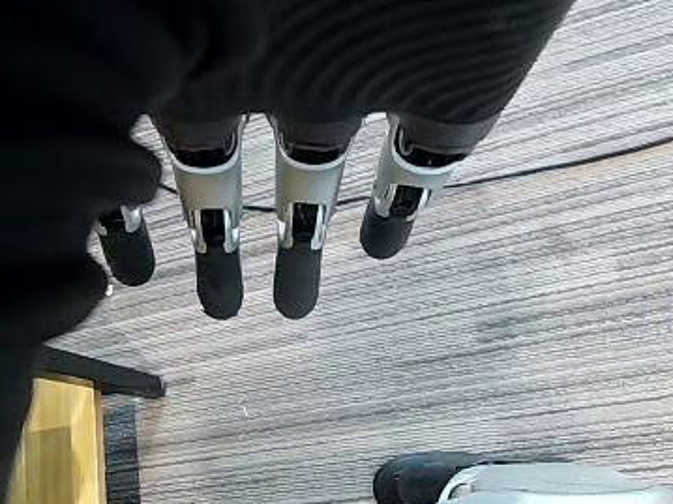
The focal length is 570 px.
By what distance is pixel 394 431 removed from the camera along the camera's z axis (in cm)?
54.6

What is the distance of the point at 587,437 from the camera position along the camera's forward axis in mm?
506

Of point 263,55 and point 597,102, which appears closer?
point 263,55

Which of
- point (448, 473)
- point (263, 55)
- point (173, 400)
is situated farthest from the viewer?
point (173, 400)

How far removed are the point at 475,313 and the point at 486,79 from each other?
491 millimetres

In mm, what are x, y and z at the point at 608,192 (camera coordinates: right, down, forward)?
(247, -52, 566)

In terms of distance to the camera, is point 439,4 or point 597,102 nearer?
point 439,4

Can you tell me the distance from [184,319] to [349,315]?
0.641 ft

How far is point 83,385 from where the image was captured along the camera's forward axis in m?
0.524

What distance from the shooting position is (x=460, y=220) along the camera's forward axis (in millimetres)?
593

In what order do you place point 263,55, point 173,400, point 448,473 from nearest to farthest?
point 263,55 → point 448,473 → point 173,400

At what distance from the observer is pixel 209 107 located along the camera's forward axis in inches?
3.10

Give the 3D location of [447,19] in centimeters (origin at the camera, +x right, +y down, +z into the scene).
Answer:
(1.2, -2.6, 7.0)

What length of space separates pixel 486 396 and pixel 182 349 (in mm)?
330

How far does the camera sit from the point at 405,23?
0.226 feet

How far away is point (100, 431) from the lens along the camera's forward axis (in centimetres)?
53.2

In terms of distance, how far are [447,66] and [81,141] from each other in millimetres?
52

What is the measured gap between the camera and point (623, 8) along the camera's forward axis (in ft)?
2.028

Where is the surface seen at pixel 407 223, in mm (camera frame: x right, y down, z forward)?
(20, -8, 172)

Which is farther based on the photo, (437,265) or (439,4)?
(437,265)

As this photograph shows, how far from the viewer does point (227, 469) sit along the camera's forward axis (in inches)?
22.60

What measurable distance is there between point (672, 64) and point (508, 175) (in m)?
0.169

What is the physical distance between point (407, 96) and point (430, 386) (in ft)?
1.617
